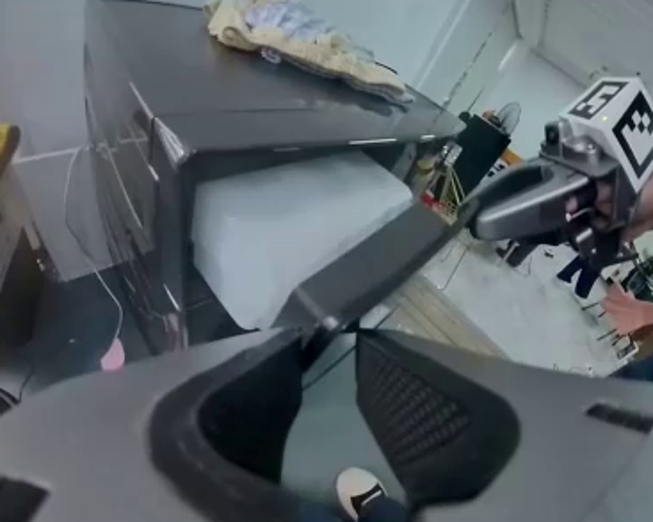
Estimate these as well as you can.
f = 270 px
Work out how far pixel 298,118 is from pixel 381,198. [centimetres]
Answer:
Roughly 8.4 centimetres
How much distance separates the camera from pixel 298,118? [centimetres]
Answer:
Roughly 16.8 centimetres
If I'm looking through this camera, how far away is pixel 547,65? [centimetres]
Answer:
Roughly 315.1 centimetres
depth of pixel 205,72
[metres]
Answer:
Roughly 0.161 metres
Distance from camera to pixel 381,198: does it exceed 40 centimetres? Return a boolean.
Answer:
False
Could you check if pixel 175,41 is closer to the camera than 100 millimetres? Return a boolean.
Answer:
False
